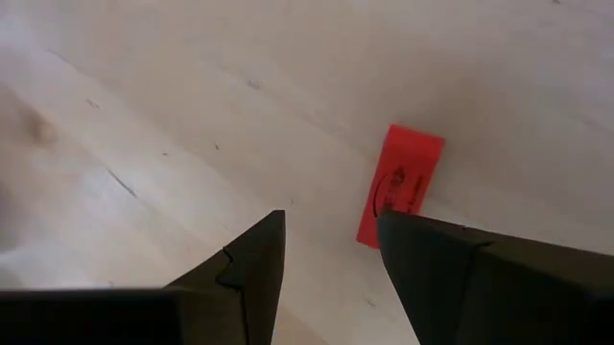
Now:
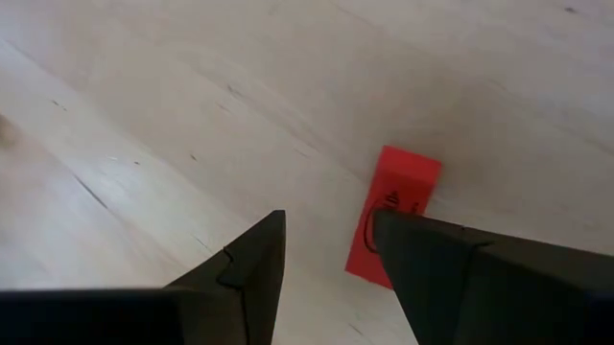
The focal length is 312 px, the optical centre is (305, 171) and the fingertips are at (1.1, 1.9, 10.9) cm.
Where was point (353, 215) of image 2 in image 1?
[361, 190]
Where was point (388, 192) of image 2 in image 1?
[394, 167]
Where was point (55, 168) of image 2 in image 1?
[89, 162]
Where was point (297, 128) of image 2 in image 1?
[311, 115]
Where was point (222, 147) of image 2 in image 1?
[244, 137]
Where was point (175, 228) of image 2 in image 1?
[199, 214]
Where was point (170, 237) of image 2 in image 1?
[195, 222]
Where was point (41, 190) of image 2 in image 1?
[74, 182]
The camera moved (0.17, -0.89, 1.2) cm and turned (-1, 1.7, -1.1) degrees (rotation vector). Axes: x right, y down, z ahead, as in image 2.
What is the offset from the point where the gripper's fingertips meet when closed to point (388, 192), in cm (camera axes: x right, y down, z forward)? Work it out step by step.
Match in image 1: (394, 167)
Lens distortion: small
With the camera's turn undone = (394, 167) rotated by (1, -1.7, 1.1) degrees = (384, 163)
Disparity in y = 163 − 192 = -29 px
Pixels from centre = 163 − 171 = -8 px
Depth = (focal length × move down − pixels from centre × move ahead) / disparity = (312 × (-0.89) − (-8) × 1.2) / (-29) = (-277.68 − (-9.6)) / (-29) = -268.08 / (-29) = 9.2 cm
Right of the camera = (x − centre x) × depth / focal length = (388 − 305) × 9.2 / 312 = 2.4 cm
Down from the camera = (y − centre y) × depth / focal length = (192 − 171) × 9.2 / 312 = 0.6 cm
Offset = (right, down, depth) − fingertips = (2.4, 0.6, 9.2) − (1.1, 1.9, 10.9) = (1.3, -1.3, -1.7) cm
Is that point where the fingertips would close? maybe
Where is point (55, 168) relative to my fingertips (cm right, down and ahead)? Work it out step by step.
Match in image 1: (89, 162)
Lens distortion: small
With the camera's turn undone = (89, 162) rotated by (1, -1.7, 1.1) degrees = (75, 152)
Disparity in x = 75 − 55 = 20 px
Pixels from centre = 75 − 305 = -230 px
Depth = (focal length × move right − pixels from centre × move ahead) / disparity = (312 × 0.17 − (-230) × 1.2) / 20 = (53.04 − (-276)) / 20 = 329.04 / 20 = 16.5 cm
Right of the camera ≈ -13.5 cm
Down from the camera ≈ -0.2 cm
Offset = (right, down, depth) − fingertips = (-13.5, -0.2, 16.5) − (1.1, 1.9, 10.9) = (-14.6, -2.1, 5.6) cm
Is that point where the fingertips would close? no
